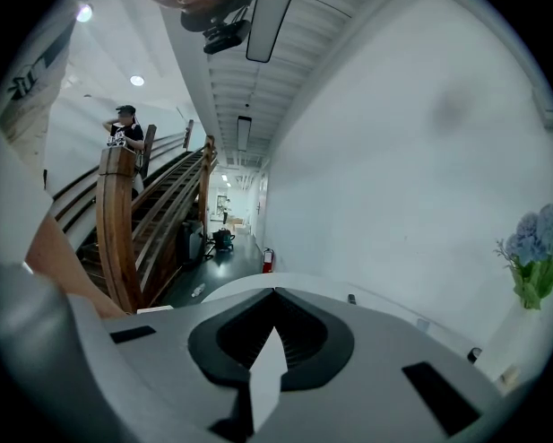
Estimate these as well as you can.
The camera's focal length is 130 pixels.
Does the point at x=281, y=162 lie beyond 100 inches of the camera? No
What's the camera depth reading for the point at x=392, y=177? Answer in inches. The depth is 16.5 inches.
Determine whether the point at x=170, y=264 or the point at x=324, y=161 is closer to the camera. That would be the point at x=324, y=161.
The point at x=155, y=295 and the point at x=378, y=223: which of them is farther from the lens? It's the point at x=155, y=295.
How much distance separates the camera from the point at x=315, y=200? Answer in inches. I'd estimate 38.6 inches.
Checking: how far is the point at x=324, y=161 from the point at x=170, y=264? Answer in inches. Somewhere around 76.1 inches.
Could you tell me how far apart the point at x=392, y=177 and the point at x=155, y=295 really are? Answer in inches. My estimate is 76.1 inches.
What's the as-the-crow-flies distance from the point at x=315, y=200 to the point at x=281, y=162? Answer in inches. It comes to 47.2 inches.
